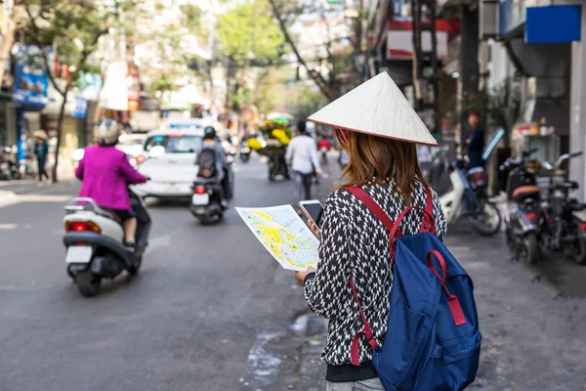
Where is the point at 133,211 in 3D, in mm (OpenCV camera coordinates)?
(-1682, 170, 9141)

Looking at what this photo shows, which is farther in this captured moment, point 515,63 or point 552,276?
point 515,63

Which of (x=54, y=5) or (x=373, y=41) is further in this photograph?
(x=373, y=41)

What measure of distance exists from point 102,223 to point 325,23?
24220mm

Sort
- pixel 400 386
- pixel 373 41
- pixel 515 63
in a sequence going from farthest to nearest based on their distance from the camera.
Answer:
pixel 373 41 → pixel 515 63 → pixel 400 386

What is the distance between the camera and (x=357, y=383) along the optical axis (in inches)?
103

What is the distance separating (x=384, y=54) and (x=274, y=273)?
23556 millimetres

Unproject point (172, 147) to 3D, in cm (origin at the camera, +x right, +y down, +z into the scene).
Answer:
(-264, -106, 1902)

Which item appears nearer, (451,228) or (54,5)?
(451,228)

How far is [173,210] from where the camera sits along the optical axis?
1736cm

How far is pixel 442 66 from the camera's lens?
95.9 ft

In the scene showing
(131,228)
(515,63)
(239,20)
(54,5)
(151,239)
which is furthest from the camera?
(239,20)

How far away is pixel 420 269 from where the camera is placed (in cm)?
246

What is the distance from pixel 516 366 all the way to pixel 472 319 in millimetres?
3644

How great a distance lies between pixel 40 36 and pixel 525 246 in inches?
768

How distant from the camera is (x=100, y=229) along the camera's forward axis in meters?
8.23

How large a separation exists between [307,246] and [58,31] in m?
23.6

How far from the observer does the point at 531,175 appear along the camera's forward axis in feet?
37.4

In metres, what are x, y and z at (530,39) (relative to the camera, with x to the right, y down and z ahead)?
(3.39, -2.22, 12.35)

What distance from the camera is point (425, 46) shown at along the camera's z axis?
76.9 feet

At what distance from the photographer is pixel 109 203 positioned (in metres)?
8.47

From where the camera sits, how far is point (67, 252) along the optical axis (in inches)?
320

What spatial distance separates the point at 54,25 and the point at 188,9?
18.7 ft
